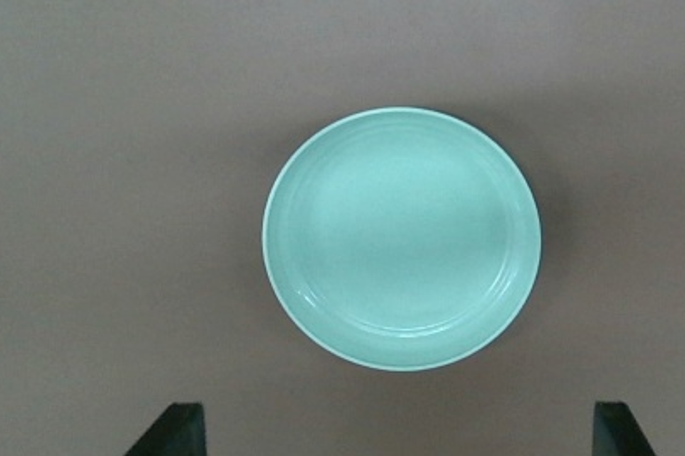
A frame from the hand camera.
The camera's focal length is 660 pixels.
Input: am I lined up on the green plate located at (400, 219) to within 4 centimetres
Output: Yes.
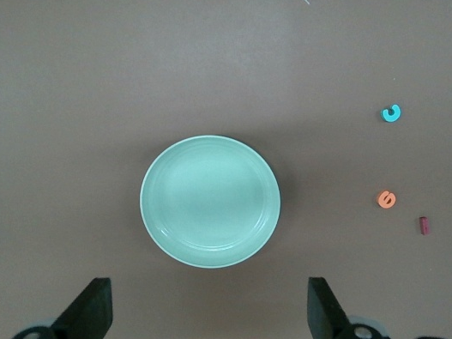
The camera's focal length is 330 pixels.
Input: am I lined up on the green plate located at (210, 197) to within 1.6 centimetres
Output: No.
